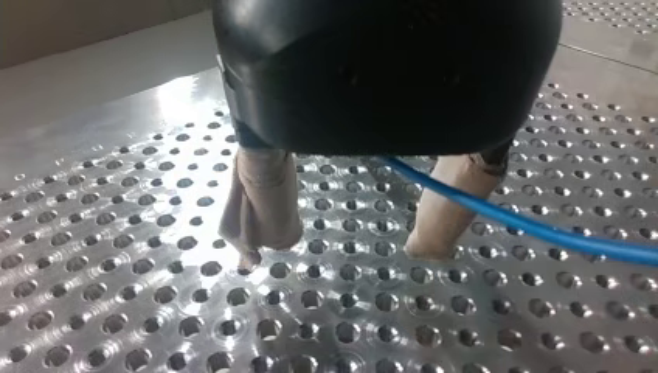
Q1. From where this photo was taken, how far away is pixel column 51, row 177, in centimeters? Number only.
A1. 24.5

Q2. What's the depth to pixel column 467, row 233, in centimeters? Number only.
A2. 20.6

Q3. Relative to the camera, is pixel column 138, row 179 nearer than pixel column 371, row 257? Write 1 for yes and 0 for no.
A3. 0

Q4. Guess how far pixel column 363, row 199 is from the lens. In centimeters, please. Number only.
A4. 22.5

